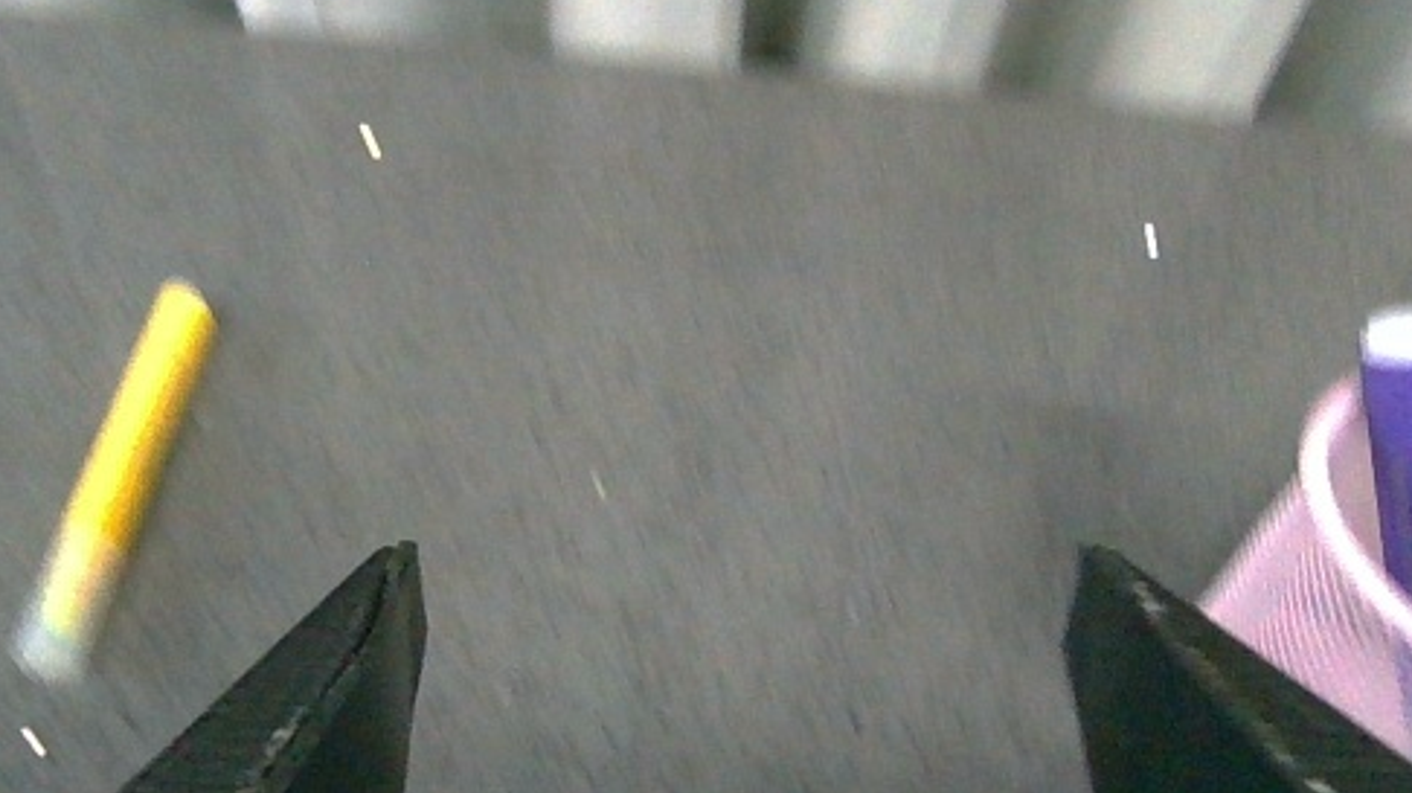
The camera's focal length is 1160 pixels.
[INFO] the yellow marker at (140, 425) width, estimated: 2 centimeters
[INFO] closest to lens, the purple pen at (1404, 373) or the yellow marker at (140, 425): The purple pen
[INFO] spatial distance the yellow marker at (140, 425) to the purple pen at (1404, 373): 36 centimeters
